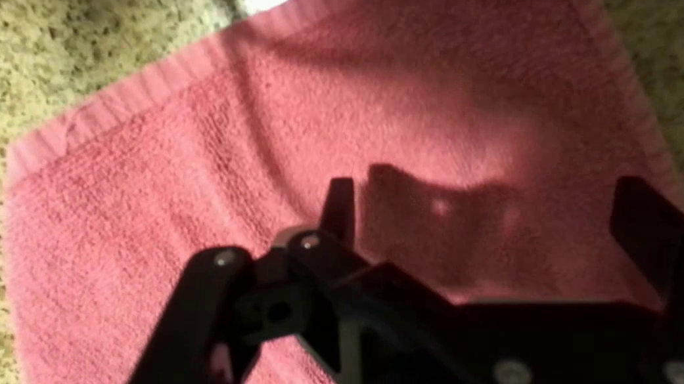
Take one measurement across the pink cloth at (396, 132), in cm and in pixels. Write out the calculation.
True size ~ 23.9 cm
Edges: (4, 191), (643, 96)
Apparent size = sqrt((643 - 4)**2 + (191 - 96)**2) = 646 px
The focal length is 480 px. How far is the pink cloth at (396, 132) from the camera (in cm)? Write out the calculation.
Distance from the camera = focal length * true size / apparent size = 480 * 23.9 / 646 = 17.8 cm
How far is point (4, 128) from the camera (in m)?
0.193
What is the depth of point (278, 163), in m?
0.184
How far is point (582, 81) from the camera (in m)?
0.169
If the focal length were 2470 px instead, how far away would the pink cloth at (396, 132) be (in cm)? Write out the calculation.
Distance from the camera = focal length * true size / apparent size = 2470 * 23.9 / 646 = 91.4 cm
